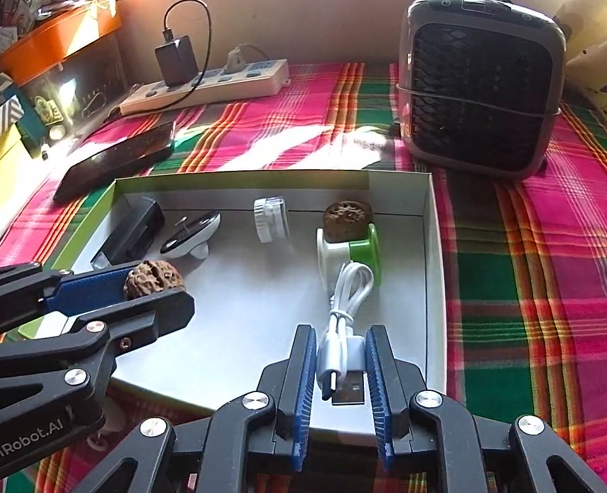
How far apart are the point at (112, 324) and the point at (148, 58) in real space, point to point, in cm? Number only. 62.4
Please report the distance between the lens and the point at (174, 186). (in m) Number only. 0.235
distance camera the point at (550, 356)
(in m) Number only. 0.133
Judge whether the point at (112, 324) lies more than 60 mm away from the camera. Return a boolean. True
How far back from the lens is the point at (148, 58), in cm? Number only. 53.3
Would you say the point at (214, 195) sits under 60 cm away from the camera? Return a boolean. True
